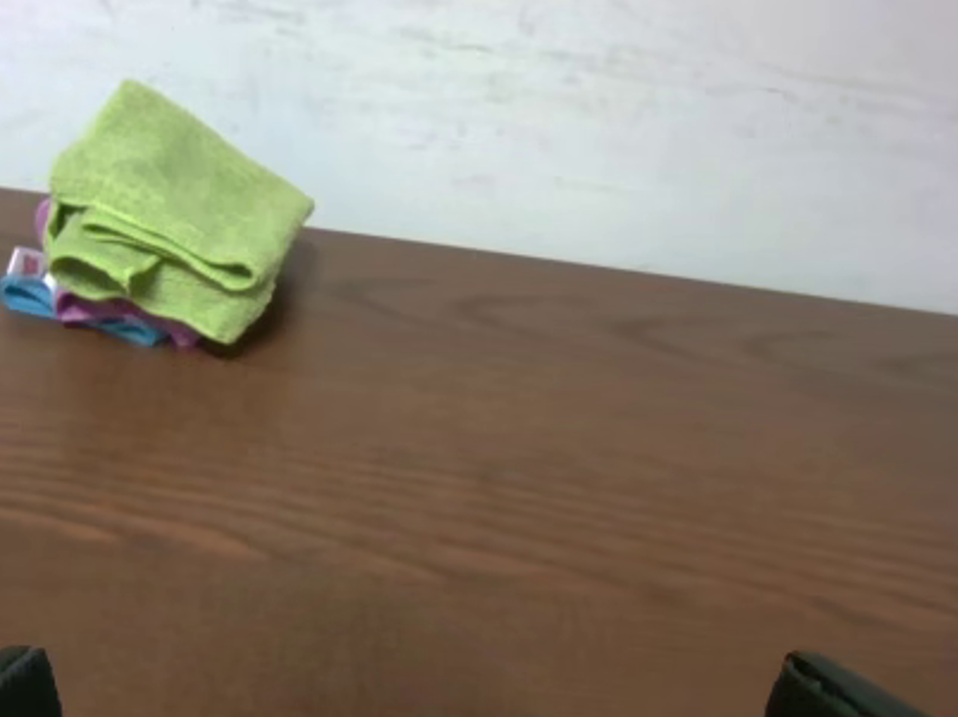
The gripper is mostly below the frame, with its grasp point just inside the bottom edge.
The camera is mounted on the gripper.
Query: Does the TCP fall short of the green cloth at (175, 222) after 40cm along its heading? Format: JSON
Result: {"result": false}
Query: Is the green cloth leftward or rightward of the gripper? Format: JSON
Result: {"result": "left"}
